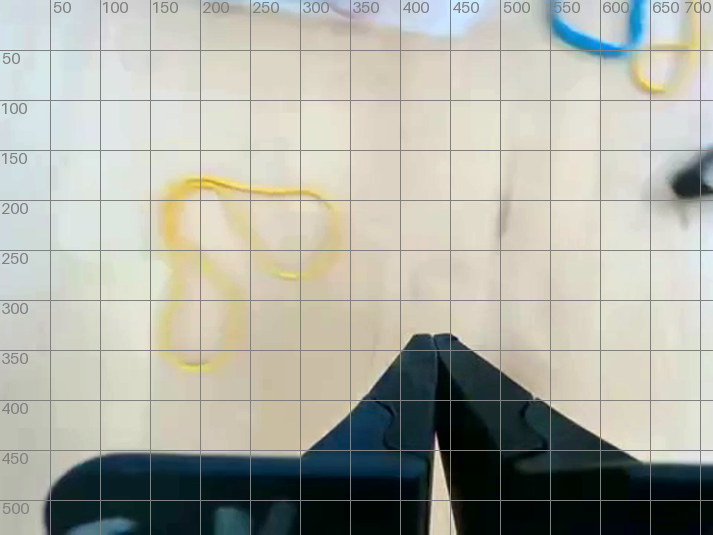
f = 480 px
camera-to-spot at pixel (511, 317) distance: 8.4 inches
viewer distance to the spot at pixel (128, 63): 8.3 inches
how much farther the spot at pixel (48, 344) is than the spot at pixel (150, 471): 6.5 inches
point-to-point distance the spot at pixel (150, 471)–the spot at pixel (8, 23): 9.8 inches
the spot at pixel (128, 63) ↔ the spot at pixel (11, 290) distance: 4.2 inches
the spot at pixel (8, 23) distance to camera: 8.2 inches
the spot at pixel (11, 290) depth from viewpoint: 7.9 inches
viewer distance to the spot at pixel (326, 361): 8.1 inches
